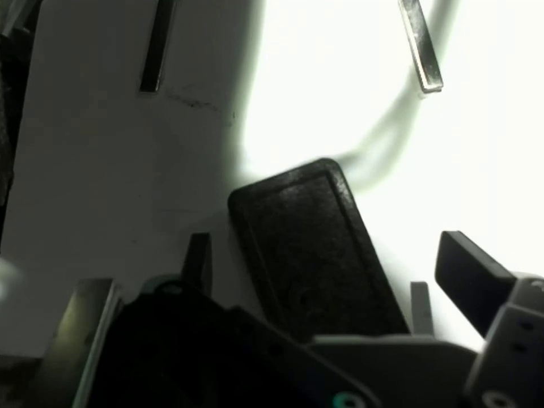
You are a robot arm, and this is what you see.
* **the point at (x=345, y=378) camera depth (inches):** 3.0
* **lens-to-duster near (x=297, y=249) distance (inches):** 7.3
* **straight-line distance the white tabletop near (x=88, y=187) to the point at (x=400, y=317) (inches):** 6.3
